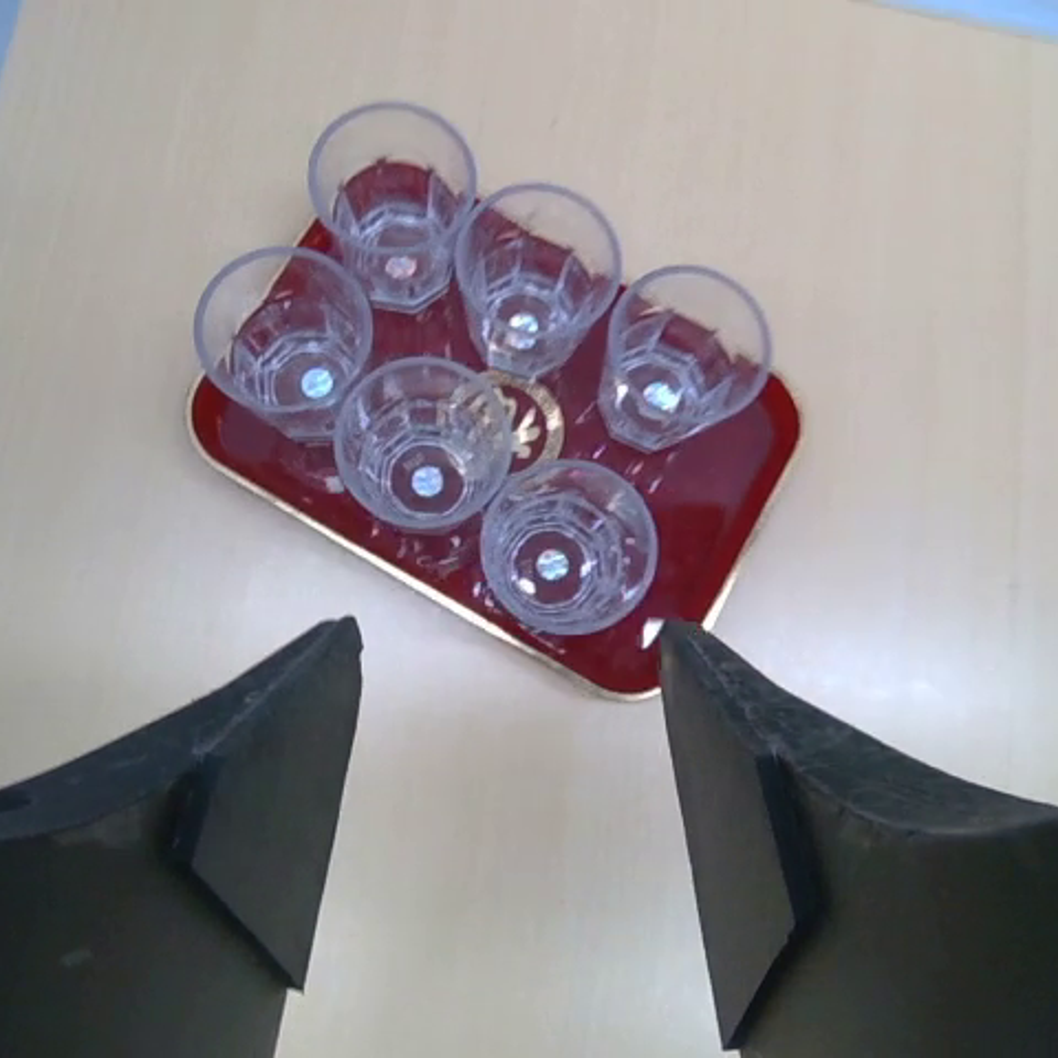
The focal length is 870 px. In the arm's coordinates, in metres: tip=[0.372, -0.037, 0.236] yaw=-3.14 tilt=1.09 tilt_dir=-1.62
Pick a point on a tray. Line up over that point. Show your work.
Tray: at (706, 486)
Spot straight below the gripper: (478, 683)
Error right in the picture: about 0.102 m
Error up in the picture: about 0.089 m
Picture right, in the arm's axes = (cos(yaw), sin(yaw)) = (cos(-3.14), sin(-3.14)) = (-1.000, -0.002)
Picture up, in the arm's axes = (-sin(yaw), cos(yaw)) = (0.002, -1.000)
Move = error right * picture right + error up * picture up = 0.102 * (-1.000, -0.002) + 0.089 * (0.002, -1.000) = (-0.102, -0.089) m
New position = tip + move = (0.372, -0.037) + (-0.102, -0.089) = (0.270, -0.126) m
Length of the move = sqrt((-0.102)^2 + (-0.089)^2) = 0.135 m
Lined up to begin with (within 0.02 m)? 0.135 >= 0.02, so no
